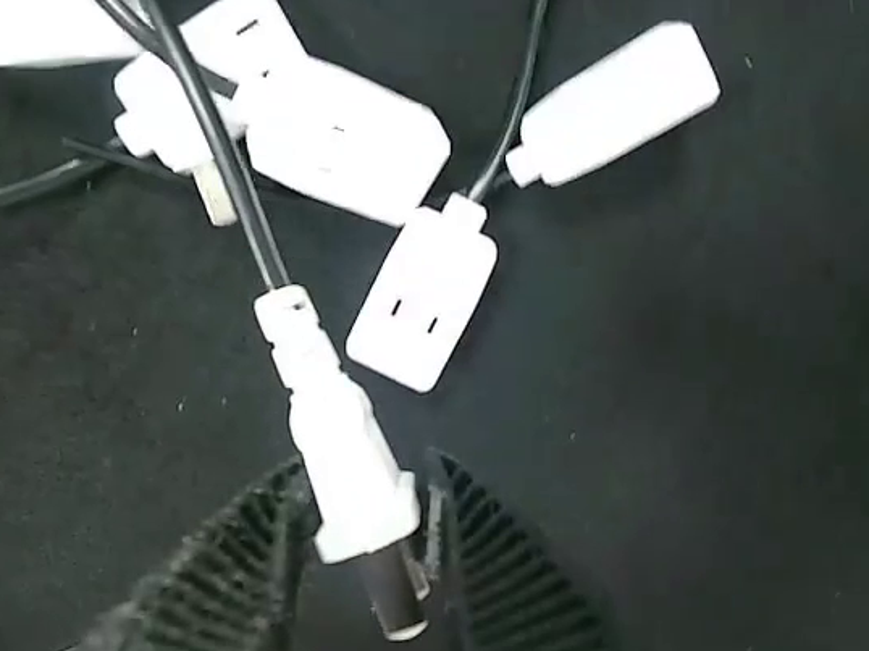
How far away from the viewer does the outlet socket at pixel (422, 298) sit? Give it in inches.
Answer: 8.4
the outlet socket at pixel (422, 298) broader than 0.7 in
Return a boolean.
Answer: true
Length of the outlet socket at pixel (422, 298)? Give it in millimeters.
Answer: 57
